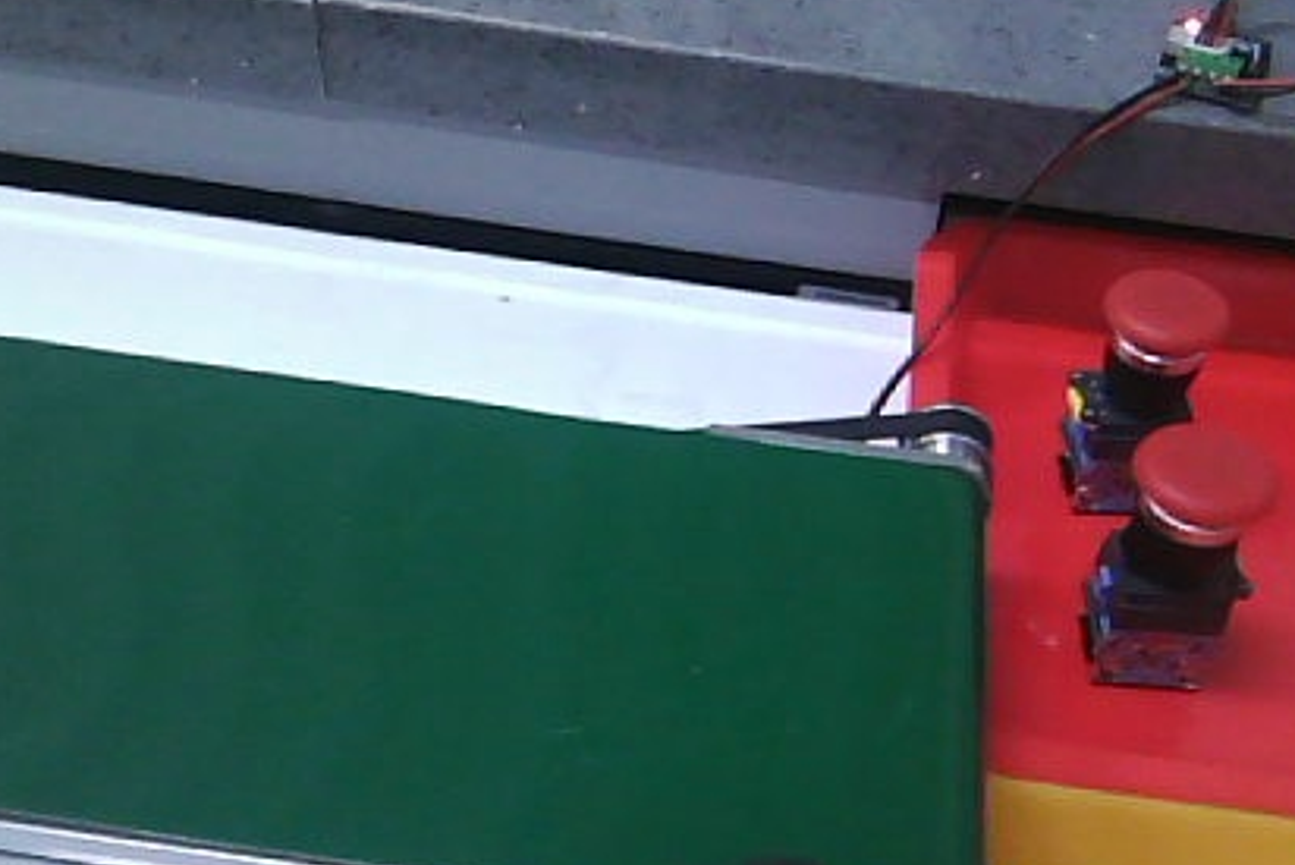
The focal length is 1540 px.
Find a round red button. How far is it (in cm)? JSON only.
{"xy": [1158, 309], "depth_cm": 46.6}
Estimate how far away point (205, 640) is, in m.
0.359
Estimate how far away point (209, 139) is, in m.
0.576
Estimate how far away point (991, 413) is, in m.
0.544
